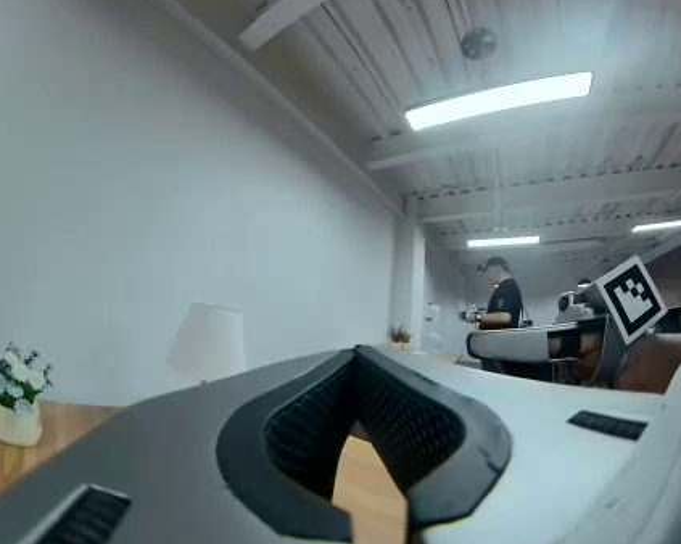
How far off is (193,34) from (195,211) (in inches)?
38.25

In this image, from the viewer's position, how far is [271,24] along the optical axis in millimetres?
797

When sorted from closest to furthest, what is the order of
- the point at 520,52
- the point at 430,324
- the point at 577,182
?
the point at 520,52 → the point at 577,182 → the point at 430,324

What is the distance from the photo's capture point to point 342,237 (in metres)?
1.948

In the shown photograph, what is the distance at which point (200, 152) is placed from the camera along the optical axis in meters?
1.019

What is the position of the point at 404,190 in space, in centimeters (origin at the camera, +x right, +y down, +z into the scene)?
(80.2, -99.8, 281.4)

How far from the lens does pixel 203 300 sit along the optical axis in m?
1.122

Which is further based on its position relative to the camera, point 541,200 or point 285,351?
point 541,200

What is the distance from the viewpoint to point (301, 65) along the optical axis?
1.247 meters

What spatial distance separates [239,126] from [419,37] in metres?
1.176

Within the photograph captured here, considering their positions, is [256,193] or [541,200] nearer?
[256,193]

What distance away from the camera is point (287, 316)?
1535 millimetres

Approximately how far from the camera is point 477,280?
4.031 metres

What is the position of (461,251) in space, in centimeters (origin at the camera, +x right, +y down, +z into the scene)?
(220.3, -31.2, 412.3)

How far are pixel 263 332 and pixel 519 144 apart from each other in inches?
98.62

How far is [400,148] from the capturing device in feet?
5.953

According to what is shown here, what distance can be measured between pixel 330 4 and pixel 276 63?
1.606 feet

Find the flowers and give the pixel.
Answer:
[18, 380]
